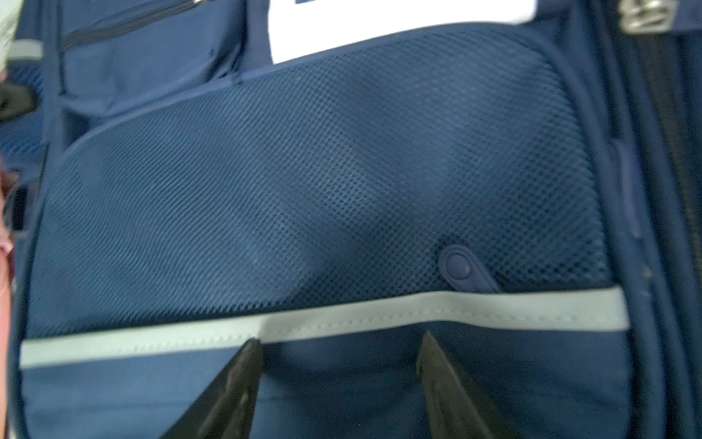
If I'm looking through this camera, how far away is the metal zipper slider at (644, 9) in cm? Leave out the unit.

7.4

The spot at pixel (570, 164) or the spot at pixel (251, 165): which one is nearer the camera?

spot at pixel (570, 164)

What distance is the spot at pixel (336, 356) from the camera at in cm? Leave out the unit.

9.7

